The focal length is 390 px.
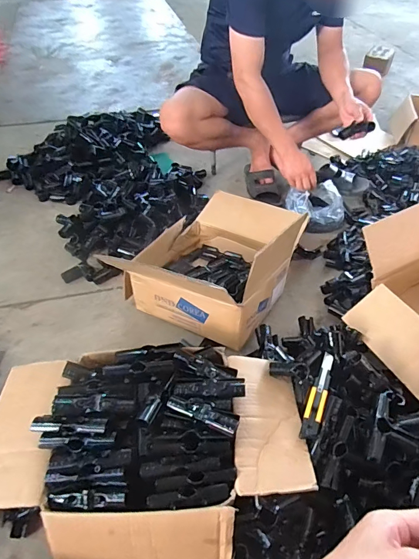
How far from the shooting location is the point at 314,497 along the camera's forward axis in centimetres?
65.9

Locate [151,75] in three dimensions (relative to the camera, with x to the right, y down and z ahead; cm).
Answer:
(-34.2, -122.2, 235.6)

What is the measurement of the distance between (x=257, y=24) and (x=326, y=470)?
1316 millimetres

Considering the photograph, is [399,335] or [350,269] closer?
[399,335]

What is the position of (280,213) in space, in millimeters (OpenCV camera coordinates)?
(220, -203, 1195)

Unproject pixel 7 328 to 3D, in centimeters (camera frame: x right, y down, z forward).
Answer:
(-51.9, 12.6, 103.0)

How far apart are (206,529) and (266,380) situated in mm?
282

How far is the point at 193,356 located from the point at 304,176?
0.741 metres

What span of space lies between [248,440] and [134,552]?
260mm

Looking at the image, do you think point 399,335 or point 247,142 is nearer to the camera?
point 399,335

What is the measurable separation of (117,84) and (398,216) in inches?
77.36

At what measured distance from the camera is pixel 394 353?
856mm

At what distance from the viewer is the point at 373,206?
137.4 cm

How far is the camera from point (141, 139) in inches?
65.61

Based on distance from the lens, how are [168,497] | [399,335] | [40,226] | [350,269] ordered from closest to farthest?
[168,497] < [399,335] < [350,269] < [40,226]

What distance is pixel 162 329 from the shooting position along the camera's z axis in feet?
3.425

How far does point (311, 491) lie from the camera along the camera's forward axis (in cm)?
63.9

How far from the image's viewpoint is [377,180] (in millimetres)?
1478

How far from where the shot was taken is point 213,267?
1068 mm

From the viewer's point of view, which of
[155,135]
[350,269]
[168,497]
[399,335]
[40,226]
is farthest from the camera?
[155,135]

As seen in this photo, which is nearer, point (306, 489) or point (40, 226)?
point (306, 489)

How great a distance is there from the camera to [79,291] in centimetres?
111.6

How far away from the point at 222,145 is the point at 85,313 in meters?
0.723
